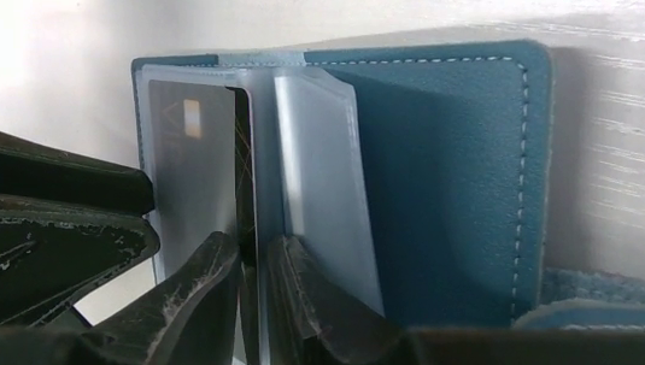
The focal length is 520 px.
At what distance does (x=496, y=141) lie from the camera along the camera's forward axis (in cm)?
10.1

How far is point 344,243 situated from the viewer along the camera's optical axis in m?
0.121

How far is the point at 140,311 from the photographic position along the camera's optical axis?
8.3cm

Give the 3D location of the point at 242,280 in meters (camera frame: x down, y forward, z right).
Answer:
(0.027, 0.141, -0.022)

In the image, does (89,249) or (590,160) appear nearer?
(590,160)

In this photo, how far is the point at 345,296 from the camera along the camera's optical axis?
0.313ft

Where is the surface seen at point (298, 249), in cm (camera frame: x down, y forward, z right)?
(1.6, 12.2, -0.6)

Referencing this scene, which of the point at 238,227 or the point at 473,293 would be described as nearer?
the point at 473,293

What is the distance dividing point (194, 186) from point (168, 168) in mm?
18

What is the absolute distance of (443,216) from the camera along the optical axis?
11.1 cm

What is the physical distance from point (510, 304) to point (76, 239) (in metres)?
0.120

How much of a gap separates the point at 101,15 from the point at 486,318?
189 mm

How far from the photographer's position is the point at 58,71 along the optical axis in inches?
10.02

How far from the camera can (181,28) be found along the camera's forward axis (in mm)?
173

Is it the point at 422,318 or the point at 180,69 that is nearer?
the point at 422,318

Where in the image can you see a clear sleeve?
[326,184]

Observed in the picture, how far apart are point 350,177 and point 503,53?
0.039 metres

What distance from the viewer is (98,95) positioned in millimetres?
229
